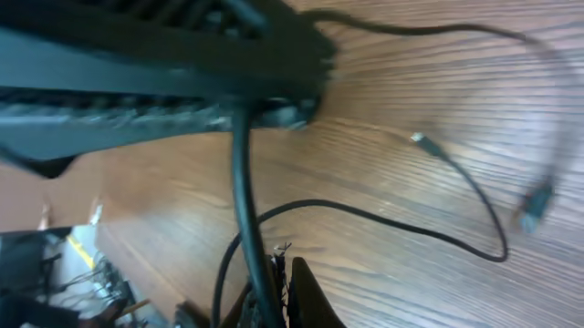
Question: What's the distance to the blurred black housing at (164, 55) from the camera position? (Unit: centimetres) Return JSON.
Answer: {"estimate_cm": 5.2}

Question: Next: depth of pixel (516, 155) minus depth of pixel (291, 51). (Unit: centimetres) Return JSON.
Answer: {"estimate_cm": 20.8}

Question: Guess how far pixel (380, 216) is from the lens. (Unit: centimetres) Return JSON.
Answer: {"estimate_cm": 33.9}

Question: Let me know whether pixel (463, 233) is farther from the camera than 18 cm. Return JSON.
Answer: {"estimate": true}

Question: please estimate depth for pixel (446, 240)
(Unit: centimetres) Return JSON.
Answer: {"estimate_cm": 29.8}

